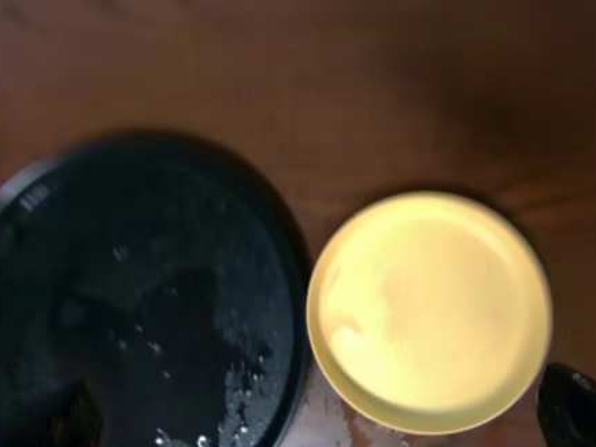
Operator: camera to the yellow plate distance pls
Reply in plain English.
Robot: Its depth is about 0.373 m.
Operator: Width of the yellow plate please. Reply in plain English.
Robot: It's about 0.191 m across.
